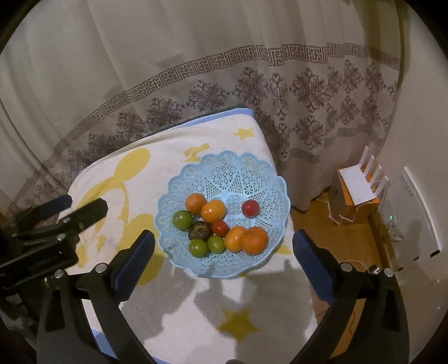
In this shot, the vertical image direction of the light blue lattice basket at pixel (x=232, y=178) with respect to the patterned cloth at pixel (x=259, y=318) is up.
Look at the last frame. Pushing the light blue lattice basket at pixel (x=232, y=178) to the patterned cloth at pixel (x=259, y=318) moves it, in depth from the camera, closer
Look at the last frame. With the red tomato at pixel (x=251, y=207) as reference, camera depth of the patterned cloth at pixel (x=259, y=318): closer.
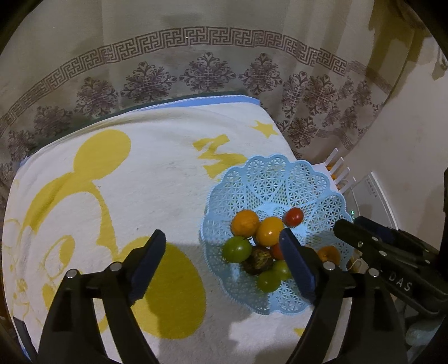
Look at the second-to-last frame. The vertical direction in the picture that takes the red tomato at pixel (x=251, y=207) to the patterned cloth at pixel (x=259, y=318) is down.
